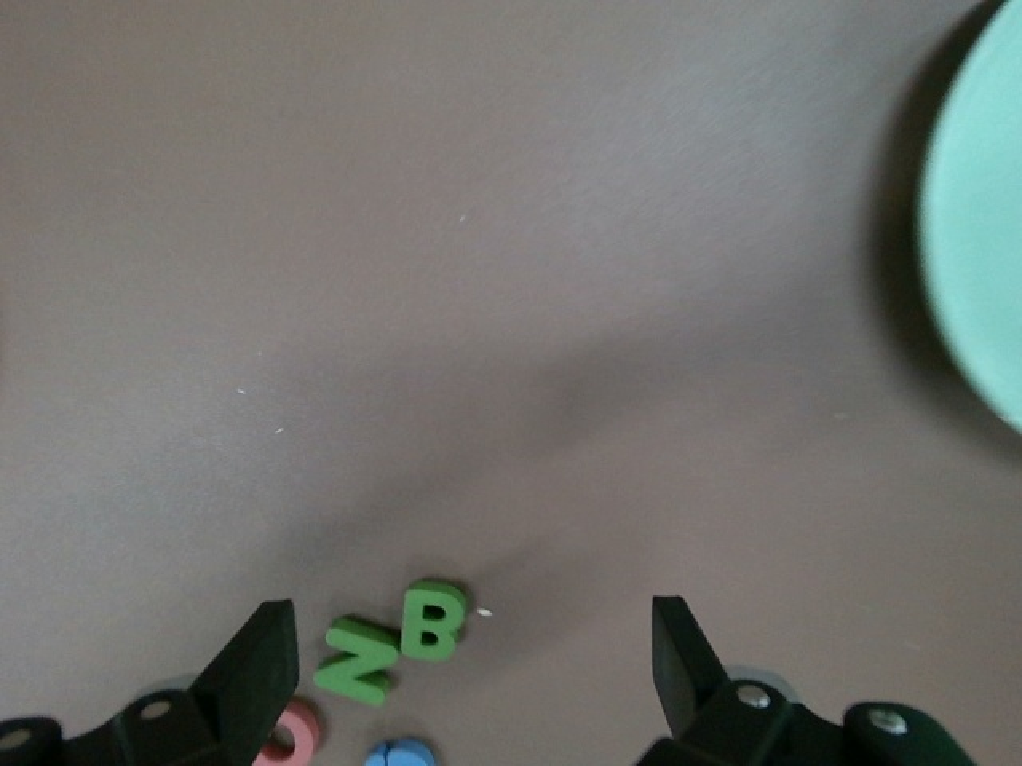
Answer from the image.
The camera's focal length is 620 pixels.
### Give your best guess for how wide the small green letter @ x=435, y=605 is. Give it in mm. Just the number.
24

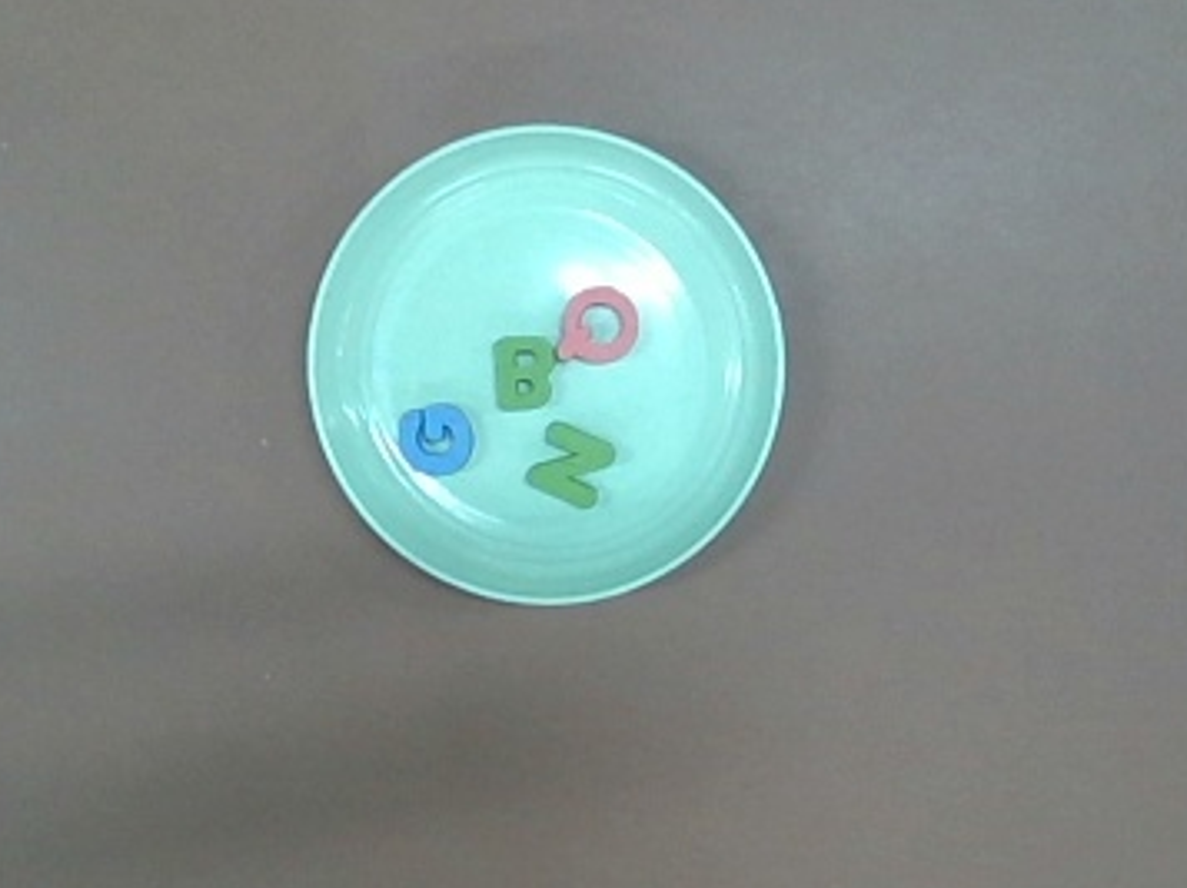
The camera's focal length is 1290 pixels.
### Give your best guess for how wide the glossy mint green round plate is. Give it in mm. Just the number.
196

